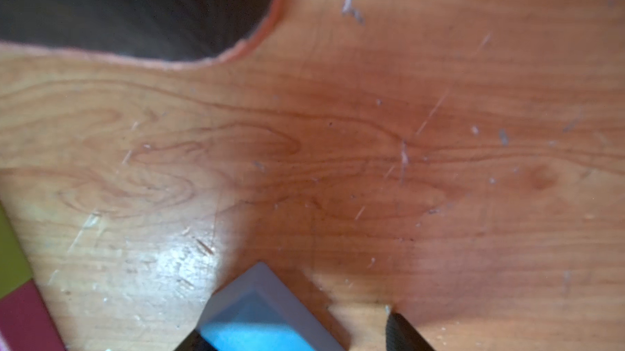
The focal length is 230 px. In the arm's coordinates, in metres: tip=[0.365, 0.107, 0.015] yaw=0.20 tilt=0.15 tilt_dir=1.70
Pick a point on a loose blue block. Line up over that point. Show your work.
Loose blue block: pixel (277, 338)
Spot straight below the gripper: (305, 328)
Offset right in the picture ≈ -0.009 m
Offset up in the picture ≈ 0.009 m (as if seen from straight overhead; perspective puts the point's pixel below the landing spot)
Picture right, in the arm's axes = (cos(yaw), sin(yaw)) = (cos(0.20), sin(0.20)) = (0.980, 0.199)
Picture up, in the arm's axes = (-sin(yaw), cos(yaw)) = (-0.199, 0.980)
Move = offset right * picture right + offset up * picture up = -0.009 * (0.980, 0.199) + 0.009 * (-0.199, 0.980) = (-0.011, 0.007) m
Target = tip + move = (0.365, 0.107) + (-0.011, 0.007) = (0.354, 0.114) m
Distance to move = sqrt((-0.011)^2 + 0.007^2) = 0.013 m
Already lined up (within 0.02 m)? 0.013 < 0.02, so yes
